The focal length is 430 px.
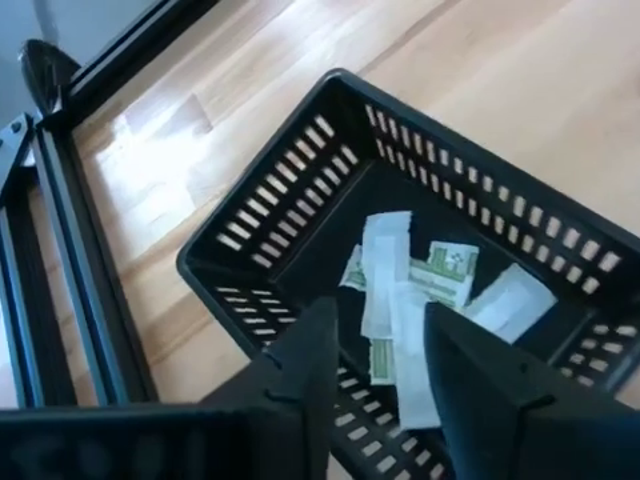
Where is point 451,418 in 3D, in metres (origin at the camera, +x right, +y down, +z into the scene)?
(0.026, 0.036, 0.085)

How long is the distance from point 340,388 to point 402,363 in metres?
0.028

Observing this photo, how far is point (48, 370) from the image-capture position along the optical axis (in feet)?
0.852

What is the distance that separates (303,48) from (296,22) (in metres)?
0.023

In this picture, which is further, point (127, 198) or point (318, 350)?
point (127, 198)

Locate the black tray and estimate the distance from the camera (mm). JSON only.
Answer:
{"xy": [450, 267], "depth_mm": 188}

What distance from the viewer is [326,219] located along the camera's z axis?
0.223 m

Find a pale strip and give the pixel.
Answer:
(415, 360)

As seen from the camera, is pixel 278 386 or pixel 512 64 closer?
pixel 278 386

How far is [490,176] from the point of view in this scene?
0.150 m

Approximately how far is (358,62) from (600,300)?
0.179 metres

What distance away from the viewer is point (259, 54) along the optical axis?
0.937 ft

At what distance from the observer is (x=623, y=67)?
7.42 inches

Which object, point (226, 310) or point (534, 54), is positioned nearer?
point (226, 310)

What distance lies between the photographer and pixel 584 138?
0.187 m

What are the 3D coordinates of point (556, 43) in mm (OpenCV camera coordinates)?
(116, -97, 205)

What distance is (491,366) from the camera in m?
0.070

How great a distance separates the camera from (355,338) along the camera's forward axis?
19.7 cm

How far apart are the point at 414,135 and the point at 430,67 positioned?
8.3 cm
